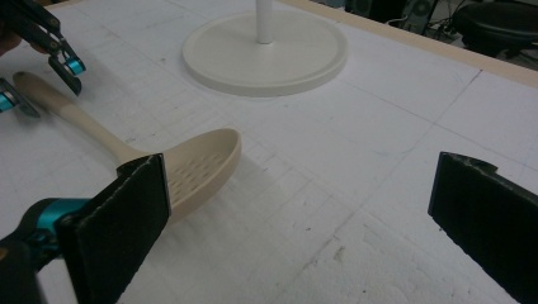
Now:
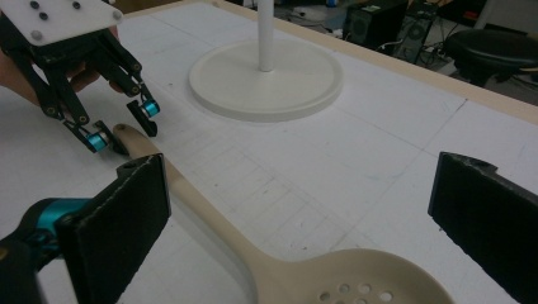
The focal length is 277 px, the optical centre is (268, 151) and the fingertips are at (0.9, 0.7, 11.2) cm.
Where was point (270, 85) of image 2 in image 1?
[270, 58]
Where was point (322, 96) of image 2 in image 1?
[326, 69]
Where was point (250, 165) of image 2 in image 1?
[248, 142]
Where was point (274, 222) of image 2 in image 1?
[275, 201]
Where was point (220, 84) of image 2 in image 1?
[215, 57]
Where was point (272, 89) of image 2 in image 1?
[271, 62]
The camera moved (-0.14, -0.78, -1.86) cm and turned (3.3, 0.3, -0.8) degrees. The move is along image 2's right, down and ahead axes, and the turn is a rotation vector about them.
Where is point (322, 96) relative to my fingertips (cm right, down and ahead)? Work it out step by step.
Match in image 1: (326, 69)
Lens distortion: small
Without the rotation = (326, 69) rotated by (-3.3, -0.3, 0.8) degrees = (325, 87)
Disparity in y = 87 - 96 = -9 px, too small to triangulate
Depth by eye ≈ 32.4 cm
Right of the camera = (x - centre x) × depth / focal length = (322 - 268) × 32.4 / 277 = 6.3 cm
Down from the camera = (y - centre y) × depth / focal length = (96 - 151) × 32.4 / 277 = -6.4 cm
Offset = (right, down, depth) - fingertips = (6.3, -6.4, 32.4) - (0.9, 0.7, 11.2) = (5.4, -7.1, 21.2) cm
Between the fingers? no
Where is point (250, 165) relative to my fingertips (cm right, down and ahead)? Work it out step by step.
Match in image 1: (248, 142)
Lens distortion: small
Without the rotation = (248, 142) rotated by (-3.3, -0.3, 0.8) degrees = (247, 158)
Disparity in y = 158 - 165 = -7 px, too small to triangulate
Depth by eye ≈ 26.0 cm
Right of the camera = (x - centre x) × depth / focal length = (250 - 268) × 26.0 / 277 = -1.7 cm
Down from the camera = (y - centre y) × depth / focal length = (165 - 151) × 26.0 / 277 = 1.3 cm
Offset = (right, down, depth) - fingertips = (-1.7, 1.3, 26.0) - (0.9, 0.7, 11.2) = (-2.6, 0.6, 14.8) cm
Between the fingers? no
